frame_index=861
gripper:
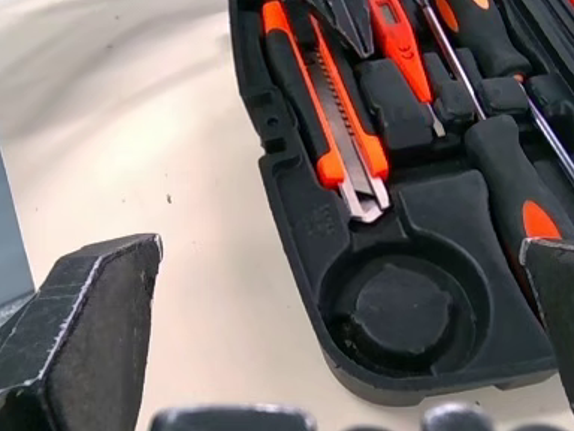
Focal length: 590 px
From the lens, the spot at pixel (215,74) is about thirty-one centimetres away.
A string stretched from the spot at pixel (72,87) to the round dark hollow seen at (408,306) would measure twenty-one centimetres.
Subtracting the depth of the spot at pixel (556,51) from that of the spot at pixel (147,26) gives seven centimetres.
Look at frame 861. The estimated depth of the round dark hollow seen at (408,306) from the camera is twenty-one centimetres.
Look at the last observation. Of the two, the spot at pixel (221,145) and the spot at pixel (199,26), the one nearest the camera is the spot at pixel (221,145).
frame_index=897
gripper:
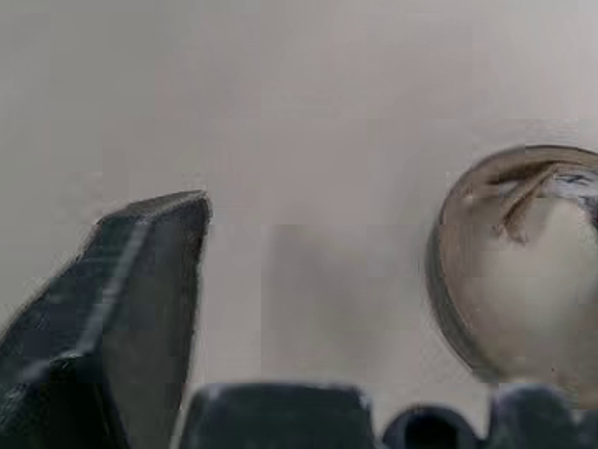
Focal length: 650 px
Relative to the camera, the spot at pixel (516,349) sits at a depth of thirteen centimetres.
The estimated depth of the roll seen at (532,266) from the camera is thirteen centimetres.
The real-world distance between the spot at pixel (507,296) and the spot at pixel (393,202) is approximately three centimetres.
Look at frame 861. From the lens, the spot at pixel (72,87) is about thirty-one centimetres away.
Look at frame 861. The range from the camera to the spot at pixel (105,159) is twenty-eight centimetres.
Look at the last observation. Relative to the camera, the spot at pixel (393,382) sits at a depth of thirteen centimetres.
